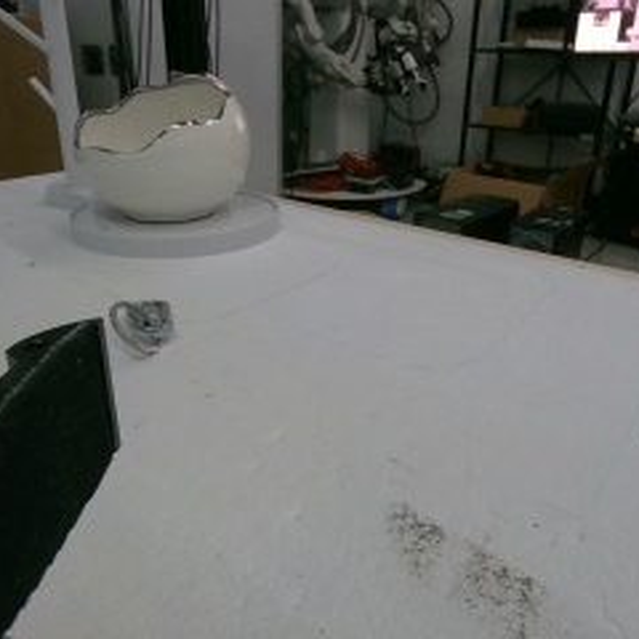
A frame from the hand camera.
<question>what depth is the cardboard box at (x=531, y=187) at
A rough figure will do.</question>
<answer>2475 mm</answer>
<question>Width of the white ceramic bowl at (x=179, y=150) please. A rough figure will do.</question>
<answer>123 mm</answer>
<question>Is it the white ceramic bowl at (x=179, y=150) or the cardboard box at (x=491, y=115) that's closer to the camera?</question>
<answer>The white ceramic bowl</answer>
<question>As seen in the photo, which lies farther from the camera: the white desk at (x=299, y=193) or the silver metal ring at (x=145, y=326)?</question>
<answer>The white desk</answer>
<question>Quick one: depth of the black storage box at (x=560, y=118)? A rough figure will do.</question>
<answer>2729 mm</answer>
